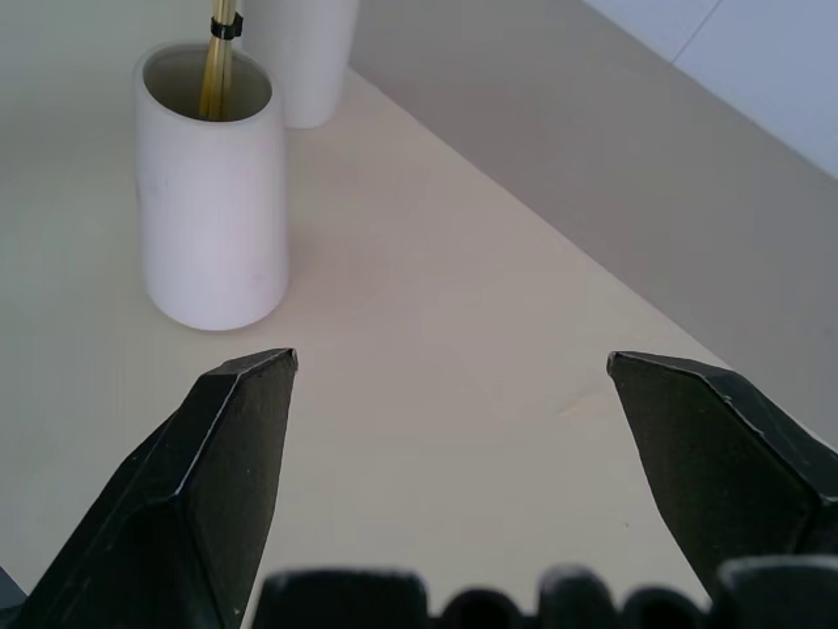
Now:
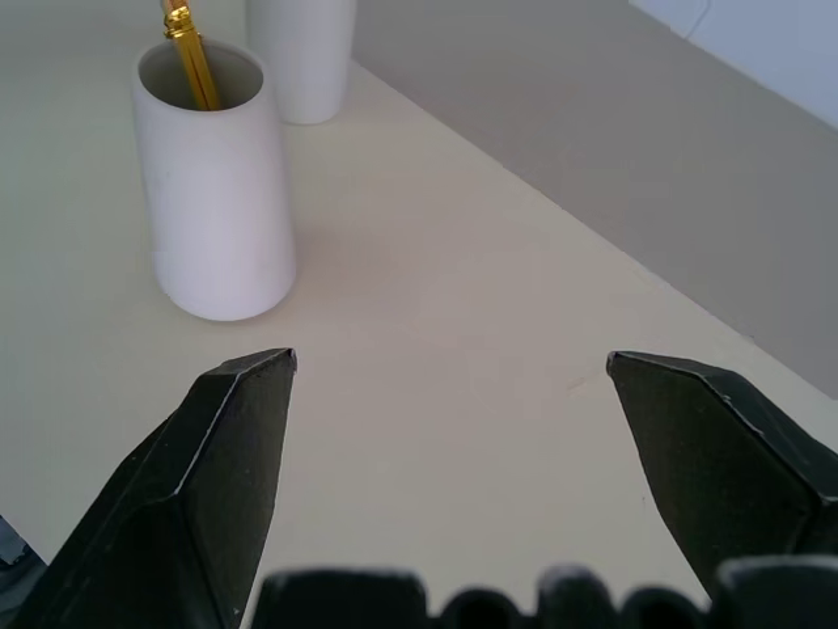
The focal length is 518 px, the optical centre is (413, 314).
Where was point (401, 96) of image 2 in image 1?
[395, 104]
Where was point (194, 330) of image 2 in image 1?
[182, 339]
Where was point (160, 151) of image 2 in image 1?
[159, 158]
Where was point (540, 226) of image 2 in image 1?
[530, 241]
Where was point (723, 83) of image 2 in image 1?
[706, 105]
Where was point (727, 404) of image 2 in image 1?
on the gripper
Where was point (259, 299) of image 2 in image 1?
[251, 309]
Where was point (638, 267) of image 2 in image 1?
[624, 286]
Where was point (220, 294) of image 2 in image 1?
[211, 303]
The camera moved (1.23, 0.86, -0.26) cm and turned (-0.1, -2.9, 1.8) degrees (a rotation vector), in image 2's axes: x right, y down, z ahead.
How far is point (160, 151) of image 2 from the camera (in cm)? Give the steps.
Match in image 1: (159, 158)
Lens distortion: small
Without the rotation = (159, 158) rotated by (0.1, 2.9, -1.8) degrees = (186, 168)
Parallax in x = 186 − 160 = 26 px
Pixels from centre = 186 − 413 = -227 px
Depth = (focal length × move right − pixels from centre × move ahead) / parallax = (518 × 1.23 − (-227) × (-0.26)) / 26 = (637.14 − 59.02) / 26 = 578.12 / 26 = 22.2 cm
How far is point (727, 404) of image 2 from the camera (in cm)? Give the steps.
Match in image 1: it moves with the camera, so can't triangulate
Depth ≈ 7.0 cm
